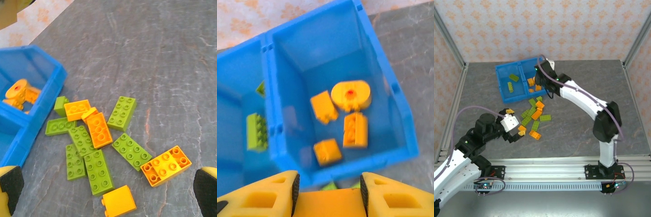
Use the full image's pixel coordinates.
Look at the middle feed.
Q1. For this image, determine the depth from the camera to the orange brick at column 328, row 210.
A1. 2.8 inches

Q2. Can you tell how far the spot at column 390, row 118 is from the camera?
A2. 11.4 inches

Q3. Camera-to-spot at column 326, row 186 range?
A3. 11.2 inches

